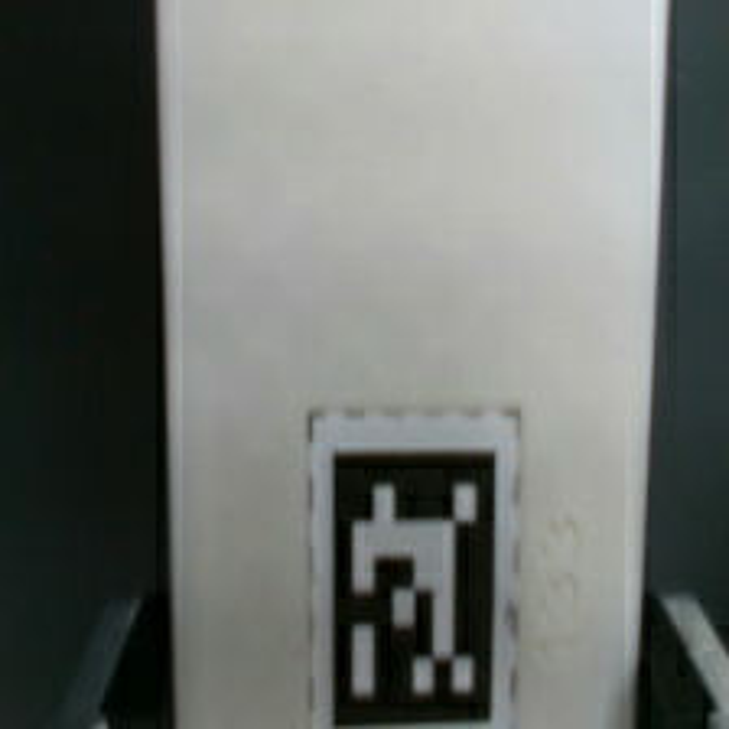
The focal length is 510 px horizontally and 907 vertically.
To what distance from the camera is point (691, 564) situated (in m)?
0.151
